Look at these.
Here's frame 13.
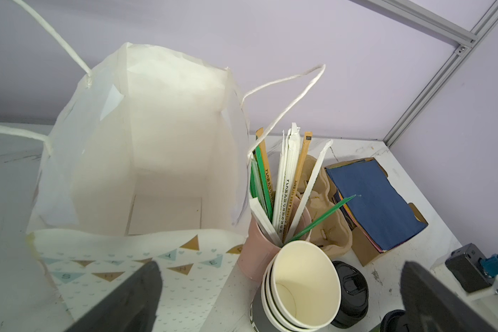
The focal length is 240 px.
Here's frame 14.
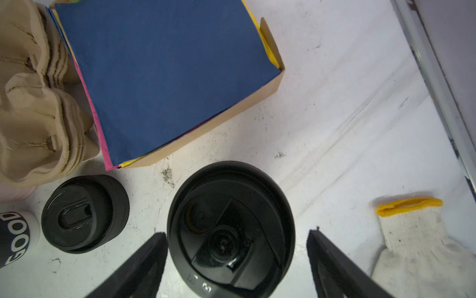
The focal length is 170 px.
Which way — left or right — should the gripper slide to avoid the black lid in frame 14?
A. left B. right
B
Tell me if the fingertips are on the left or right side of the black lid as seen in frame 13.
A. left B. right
A
